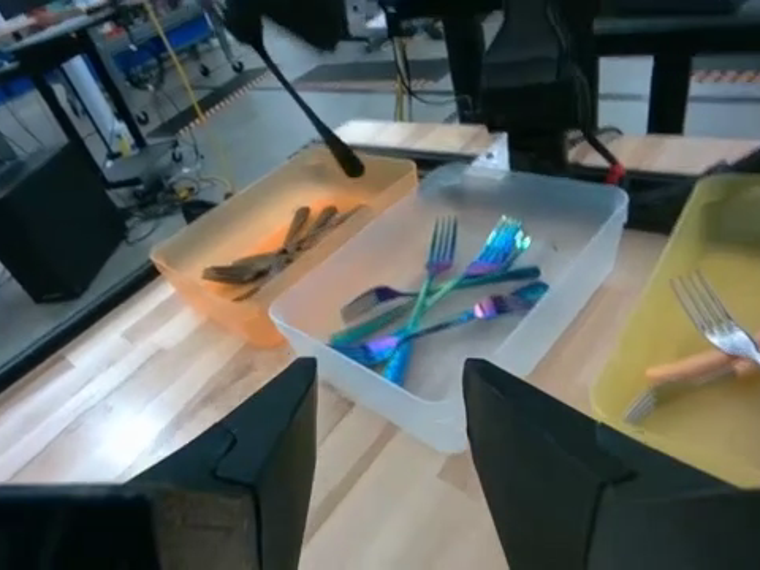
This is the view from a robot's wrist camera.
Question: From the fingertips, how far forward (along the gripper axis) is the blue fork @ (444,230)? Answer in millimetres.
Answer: 424 mm

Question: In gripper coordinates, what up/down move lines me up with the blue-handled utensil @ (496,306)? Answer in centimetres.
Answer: down: 10.1 cm

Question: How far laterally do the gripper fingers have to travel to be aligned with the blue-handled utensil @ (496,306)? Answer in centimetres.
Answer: right: 11.3 cm

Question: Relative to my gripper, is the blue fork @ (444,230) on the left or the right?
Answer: right

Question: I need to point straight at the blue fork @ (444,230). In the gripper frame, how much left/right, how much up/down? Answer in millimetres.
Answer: right: 91 mm and down: 68 mm

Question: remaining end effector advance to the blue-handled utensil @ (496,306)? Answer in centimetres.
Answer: 29.5 cm

